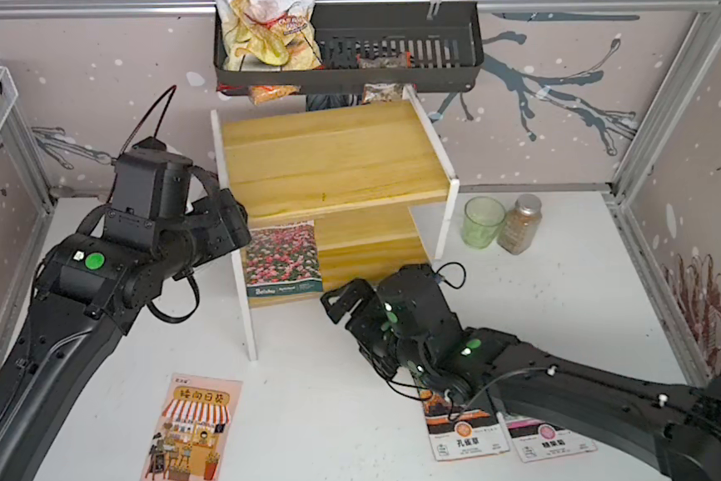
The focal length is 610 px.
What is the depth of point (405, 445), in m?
0.896
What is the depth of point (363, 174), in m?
0.790
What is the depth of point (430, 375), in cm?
65.7
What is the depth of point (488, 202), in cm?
111.6
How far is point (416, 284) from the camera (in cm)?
66.5
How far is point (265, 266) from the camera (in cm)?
91.3
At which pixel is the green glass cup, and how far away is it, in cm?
(483, 215), 113.9 cm
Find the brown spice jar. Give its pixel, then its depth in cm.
(519, 226), 107.3 cm
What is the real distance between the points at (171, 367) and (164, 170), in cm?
54.4
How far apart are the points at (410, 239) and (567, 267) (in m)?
0.365
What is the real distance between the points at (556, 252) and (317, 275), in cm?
51.3
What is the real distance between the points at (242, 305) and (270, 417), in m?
0.191
